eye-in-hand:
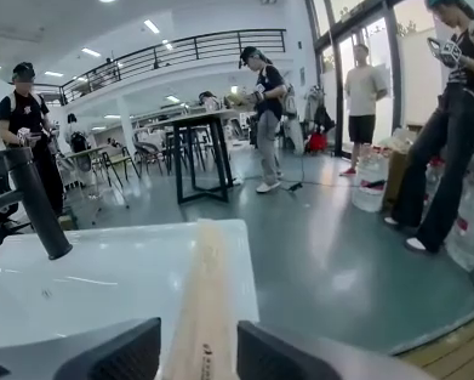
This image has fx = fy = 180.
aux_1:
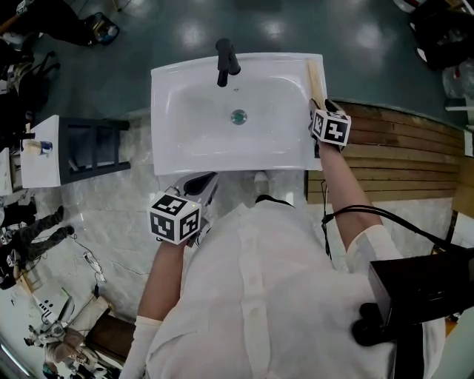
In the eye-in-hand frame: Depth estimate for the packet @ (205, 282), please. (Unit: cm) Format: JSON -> {"value_cm": 16.4}
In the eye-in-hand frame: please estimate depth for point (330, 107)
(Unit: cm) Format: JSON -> {"value_cm": 397.8}
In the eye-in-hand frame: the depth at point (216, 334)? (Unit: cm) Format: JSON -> {"value_cm": 11.2}
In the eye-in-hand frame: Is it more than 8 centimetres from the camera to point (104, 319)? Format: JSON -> {"value": true}
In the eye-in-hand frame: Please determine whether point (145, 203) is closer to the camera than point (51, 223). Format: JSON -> {"value": false}
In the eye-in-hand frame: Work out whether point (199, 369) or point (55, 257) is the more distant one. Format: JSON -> {"value": "point (55, 257)"}
